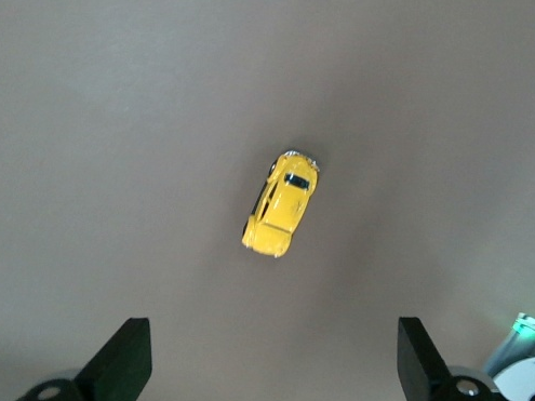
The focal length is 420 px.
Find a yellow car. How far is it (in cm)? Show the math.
Position in the image: (272, 222)
Opposite edges: (260, 252), (303, 155)
Apparent span = √((303 − 260)² + (252 − 155)²) = 106 px
True span ≈ 10.4 cm
Distance = focal length × true span / apparent span = 420 × 10.4 / 106 = 41.2 cm
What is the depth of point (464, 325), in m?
0.515
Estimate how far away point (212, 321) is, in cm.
44.9
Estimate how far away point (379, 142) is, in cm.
43.7
